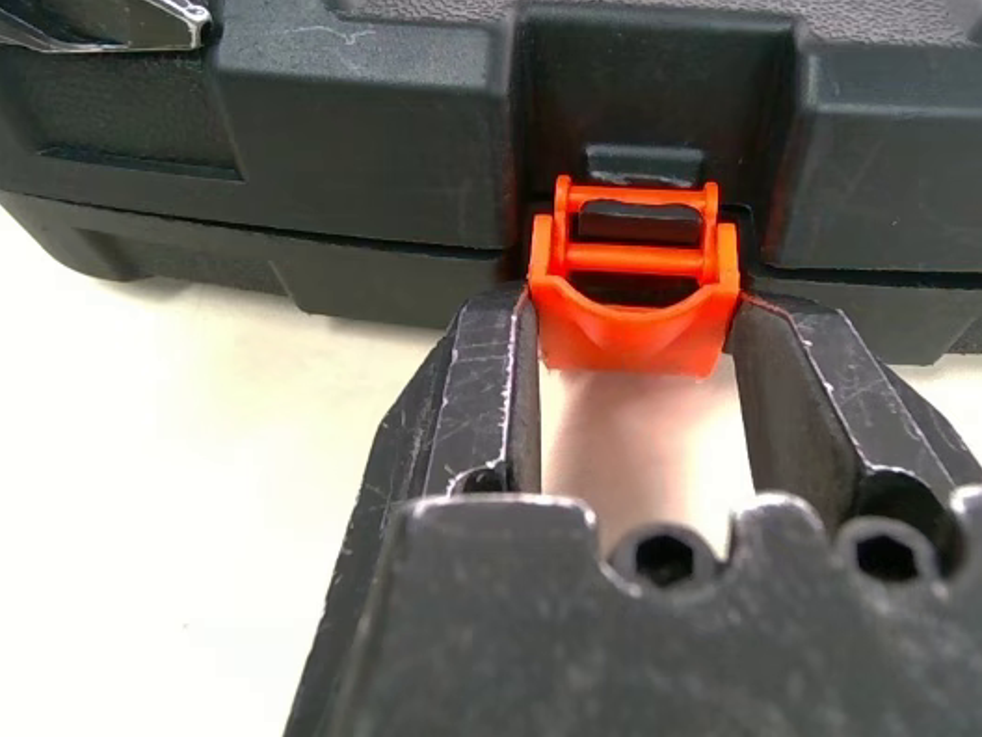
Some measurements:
The orange latch should sit in the middle of the final image. Trimming is not allowed, only adding canvas: which side, left or right?
a. right
b. left
a
Would turning the camera right swing it away from or toward the orange latch?
a. toward
b. away from
a
If the camera rolled a full turn around its lens axis, which side of the image would the black tool case at pixel x=915, y=47 be on, right or left?
a. left
b. right
b
